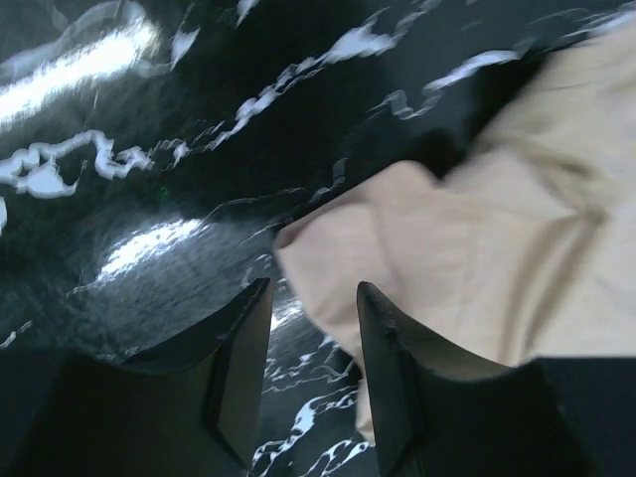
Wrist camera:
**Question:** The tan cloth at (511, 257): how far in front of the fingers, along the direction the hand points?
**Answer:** Around 0.085 meters.

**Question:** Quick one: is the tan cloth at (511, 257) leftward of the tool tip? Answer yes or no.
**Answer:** No.

